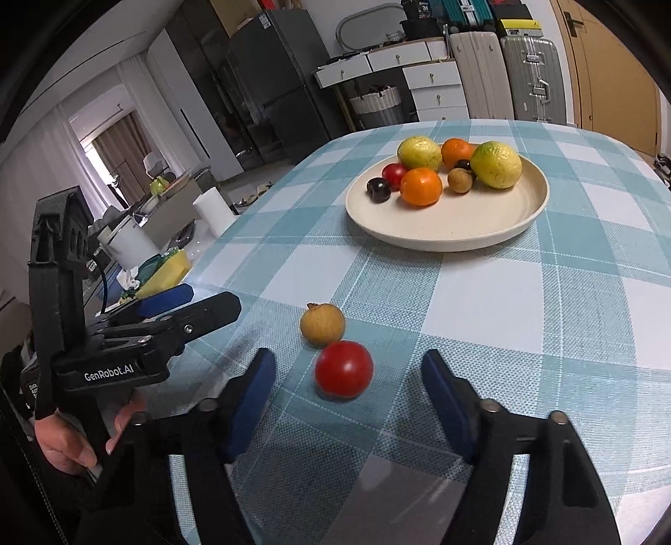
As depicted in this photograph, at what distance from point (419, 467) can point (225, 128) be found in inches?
122.37

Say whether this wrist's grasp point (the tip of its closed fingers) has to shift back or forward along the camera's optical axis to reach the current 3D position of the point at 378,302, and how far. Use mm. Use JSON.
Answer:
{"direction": "forward", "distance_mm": 51}

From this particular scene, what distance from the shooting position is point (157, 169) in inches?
114.29

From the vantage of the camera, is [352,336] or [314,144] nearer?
[352,336]

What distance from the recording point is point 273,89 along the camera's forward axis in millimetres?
1548

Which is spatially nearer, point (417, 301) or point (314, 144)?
point (417, 301)

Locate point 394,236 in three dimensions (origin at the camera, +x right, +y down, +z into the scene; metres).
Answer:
(0.032, -0.038, 0.177)

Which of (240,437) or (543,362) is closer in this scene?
(240,437)

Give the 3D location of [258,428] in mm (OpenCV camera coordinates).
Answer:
(-58, 90, 143)

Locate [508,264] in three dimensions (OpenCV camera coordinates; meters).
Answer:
(0.115, -0.018, 0.159)

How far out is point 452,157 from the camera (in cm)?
23.9

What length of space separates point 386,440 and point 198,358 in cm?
18.4

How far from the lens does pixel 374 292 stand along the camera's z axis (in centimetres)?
18.8

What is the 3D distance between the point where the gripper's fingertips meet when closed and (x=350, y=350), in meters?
0.005

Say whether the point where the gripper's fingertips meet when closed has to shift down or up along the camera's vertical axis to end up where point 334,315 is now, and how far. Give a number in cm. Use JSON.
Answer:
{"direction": "up", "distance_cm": 2.1}

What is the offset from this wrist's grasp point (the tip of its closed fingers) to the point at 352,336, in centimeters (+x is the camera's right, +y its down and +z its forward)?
(0.1, -0.6, 4.0)

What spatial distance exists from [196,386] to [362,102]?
1863 mm

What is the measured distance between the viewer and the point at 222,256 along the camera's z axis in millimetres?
328

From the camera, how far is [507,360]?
0.389 ft

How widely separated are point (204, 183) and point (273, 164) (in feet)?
4.073

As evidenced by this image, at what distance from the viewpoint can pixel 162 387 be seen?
0.198 metres

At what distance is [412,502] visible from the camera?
0.291 feet

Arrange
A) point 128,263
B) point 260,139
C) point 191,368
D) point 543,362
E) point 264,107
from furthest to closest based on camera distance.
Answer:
point 260,139
point 264,107
point 128,263
point 191,368
point 543,362

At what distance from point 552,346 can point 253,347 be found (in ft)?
0.690

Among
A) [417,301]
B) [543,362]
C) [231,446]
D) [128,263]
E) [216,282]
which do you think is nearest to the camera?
[231,446]

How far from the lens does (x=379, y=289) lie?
0.188 m

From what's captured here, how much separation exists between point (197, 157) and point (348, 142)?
10.678 ft
